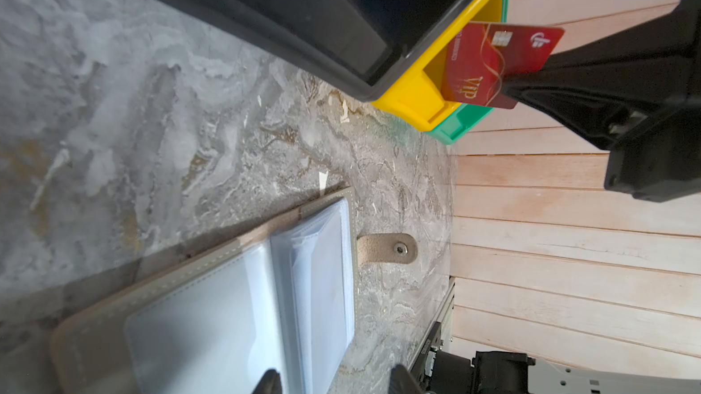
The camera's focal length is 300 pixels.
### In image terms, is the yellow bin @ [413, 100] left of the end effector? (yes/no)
No.

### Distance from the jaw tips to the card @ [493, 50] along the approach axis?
14.4cm.

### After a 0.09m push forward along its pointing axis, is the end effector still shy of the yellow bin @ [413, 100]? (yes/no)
Yes.

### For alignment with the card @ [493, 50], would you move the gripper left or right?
Right.

